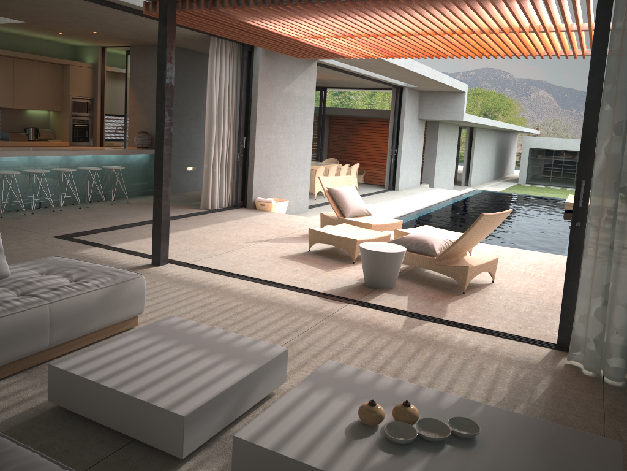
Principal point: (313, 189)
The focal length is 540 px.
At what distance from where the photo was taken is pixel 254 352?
306 cm

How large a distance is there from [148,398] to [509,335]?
2921 mm

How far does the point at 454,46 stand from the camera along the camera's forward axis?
25.4ft

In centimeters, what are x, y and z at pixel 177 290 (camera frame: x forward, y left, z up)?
(488, 122, -90)

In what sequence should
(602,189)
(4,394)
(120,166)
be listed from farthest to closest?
1. (120,166)
2. (602,189)
3. (4,394)

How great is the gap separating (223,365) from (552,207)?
47.9ft

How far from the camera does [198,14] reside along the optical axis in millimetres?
6366

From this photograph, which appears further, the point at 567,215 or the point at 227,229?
the point at 567,215

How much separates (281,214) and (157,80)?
4.44 m

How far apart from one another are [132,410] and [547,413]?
2.26 meters

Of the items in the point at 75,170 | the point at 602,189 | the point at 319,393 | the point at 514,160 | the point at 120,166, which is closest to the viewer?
the point at 319,393

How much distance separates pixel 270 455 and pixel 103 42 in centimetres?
1041

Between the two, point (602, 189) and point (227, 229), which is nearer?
point (602, 189)

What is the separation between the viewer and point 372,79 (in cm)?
1480

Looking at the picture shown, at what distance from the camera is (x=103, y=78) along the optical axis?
11.6m

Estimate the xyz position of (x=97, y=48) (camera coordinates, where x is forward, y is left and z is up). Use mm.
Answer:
(11444, 4565, 2996)

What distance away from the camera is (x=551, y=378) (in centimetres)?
355

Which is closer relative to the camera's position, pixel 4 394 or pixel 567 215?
pixel 4 394

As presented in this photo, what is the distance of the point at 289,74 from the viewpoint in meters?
10.6

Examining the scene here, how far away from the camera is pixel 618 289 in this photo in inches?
139

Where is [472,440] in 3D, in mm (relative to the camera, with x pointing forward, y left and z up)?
(2313, -679, -1070)

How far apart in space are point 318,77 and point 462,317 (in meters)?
11.8

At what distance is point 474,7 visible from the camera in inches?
207
